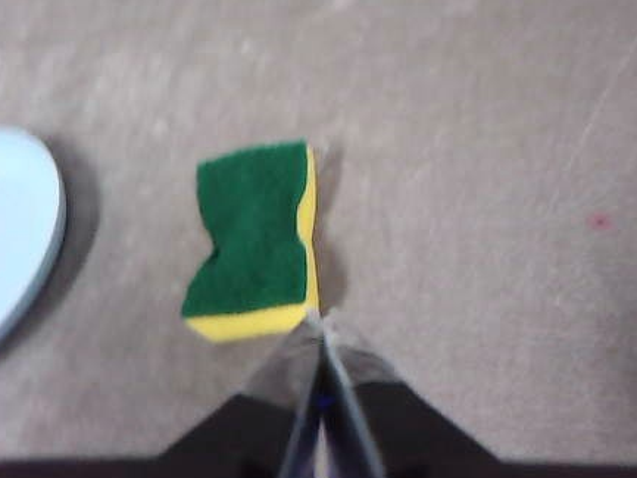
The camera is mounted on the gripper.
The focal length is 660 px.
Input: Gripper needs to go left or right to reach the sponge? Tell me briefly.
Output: For alignment with the sponge, the direction of travel is left.
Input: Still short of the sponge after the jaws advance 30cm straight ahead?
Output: no
